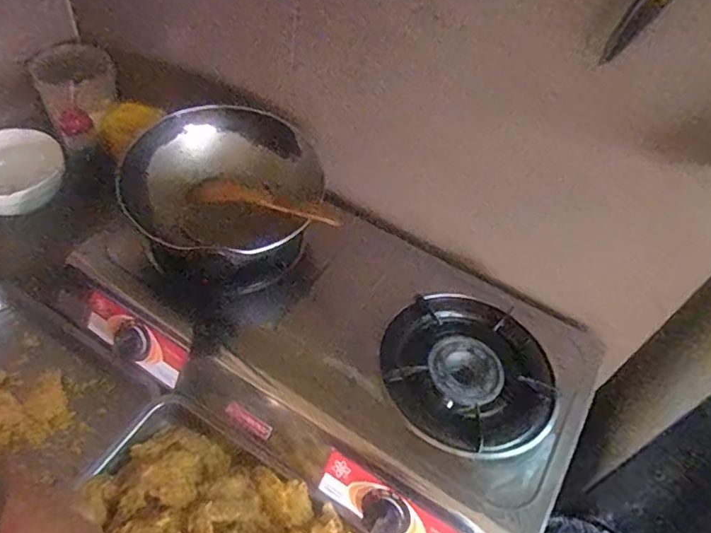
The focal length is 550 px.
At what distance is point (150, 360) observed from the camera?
73.6 cm

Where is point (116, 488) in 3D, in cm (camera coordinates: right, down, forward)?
(-28.8, 26.7, 64.3)

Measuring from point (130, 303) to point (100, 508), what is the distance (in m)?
0.267

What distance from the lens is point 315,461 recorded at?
29.30 inches

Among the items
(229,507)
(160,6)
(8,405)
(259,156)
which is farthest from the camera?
(160,6)

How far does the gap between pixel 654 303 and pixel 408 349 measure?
32.0 cm

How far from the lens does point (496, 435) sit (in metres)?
0.695

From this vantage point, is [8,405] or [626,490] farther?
[626,490]

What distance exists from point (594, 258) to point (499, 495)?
35.2 centimetres

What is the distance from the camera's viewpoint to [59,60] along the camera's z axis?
101.2cm

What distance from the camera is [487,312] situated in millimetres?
778

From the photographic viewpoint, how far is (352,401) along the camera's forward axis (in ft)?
2.440

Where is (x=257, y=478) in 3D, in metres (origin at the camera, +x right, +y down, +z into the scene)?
(-0.122, 0.264, 0.677)

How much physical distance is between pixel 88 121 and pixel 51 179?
0.122 meters

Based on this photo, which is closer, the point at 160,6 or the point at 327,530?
the point at 327,530

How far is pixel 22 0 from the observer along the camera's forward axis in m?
0.802

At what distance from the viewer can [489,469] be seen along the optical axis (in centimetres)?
67.3

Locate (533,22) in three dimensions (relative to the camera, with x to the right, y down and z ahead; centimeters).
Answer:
(21.5, -29.7, 68.7)

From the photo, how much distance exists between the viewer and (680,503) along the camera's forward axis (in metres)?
1.083

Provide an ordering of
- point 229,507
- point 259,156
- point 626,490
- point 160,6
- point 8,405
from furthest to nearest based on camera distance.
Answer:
1. point 626,490
2. point 160,6
3. point 259,156
4. point 8,405
5. point 229,507

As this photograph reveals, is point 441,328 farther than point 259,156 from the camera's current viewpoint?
No

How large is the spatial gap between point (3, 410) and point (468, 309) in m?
0.647

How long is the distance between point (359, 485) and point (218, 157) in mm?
530
